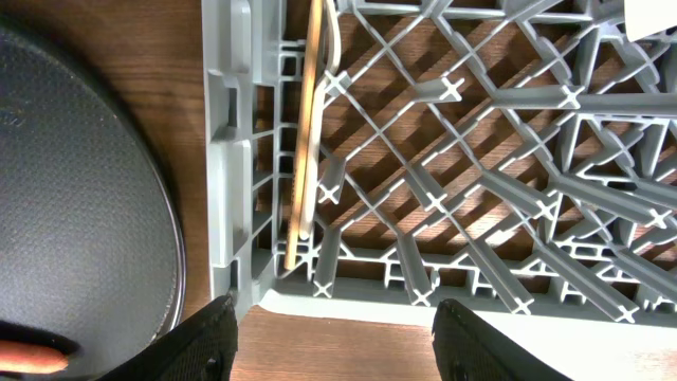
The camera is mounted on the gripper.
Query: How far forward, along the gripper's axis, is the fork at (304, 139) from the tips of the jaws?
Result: 5.8in along the approach axis.
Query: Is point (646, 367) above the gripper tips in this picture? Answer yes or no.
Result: No.
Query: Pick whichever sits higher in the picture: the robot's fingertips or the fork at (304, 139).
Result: The fork at (304, 139) is higher in the picture.
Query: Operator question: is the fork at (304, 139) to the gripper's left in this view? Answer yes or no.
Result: Yes
